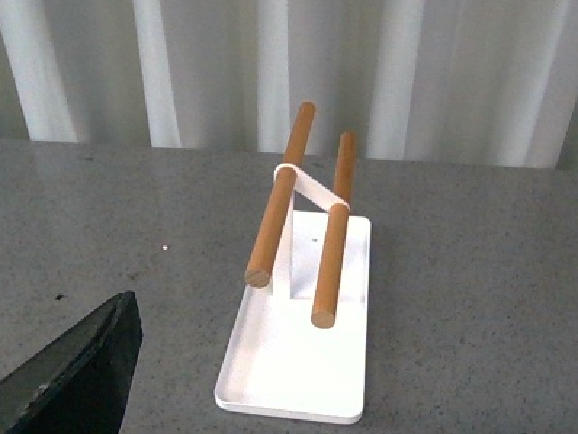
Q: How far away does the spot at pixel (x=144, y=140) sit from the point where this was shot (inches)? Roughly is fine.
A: 31 inches
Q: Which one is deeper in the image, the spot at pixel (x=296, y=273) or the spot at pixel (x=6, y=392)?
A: The spot at pixel (x=296, y=273)
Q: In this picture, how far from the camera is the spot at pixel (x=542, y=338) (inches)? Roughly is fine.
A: 19 inches
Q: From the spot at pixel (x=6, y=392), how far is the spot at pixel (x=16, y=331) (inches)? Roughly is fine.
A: 18 inches
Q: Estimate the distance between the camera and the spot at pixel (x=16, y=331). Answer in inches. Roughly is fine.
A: 19 inches
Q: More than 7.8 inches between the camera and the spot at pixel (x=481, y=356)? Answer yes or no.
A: Yes
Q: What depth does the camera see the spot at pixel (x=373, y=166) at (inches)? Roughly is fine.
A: 29 inches
